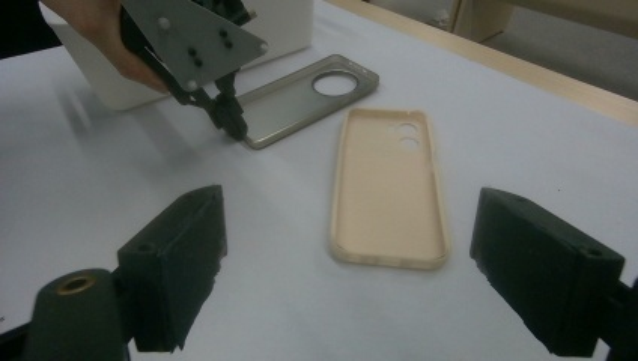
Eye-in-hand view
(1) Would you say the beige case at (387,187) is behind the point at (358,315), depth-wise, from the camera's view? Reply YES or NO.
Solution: YES
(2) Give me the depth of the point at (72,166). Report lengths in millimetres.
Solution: Approximately 292 mm.
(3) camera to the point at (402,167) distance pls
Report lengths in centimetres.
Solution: About 28.0 cm from the camera.
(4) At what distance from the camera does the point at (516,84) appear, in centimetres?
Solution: Depth: 36.3 cm.
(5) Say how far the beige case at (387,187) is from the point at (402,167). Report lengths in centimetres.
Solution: Straight line: 2.8 cm.
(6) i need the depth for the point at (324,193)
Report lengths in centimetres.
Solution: The point at (324,193) sits about 26.3 cm away.
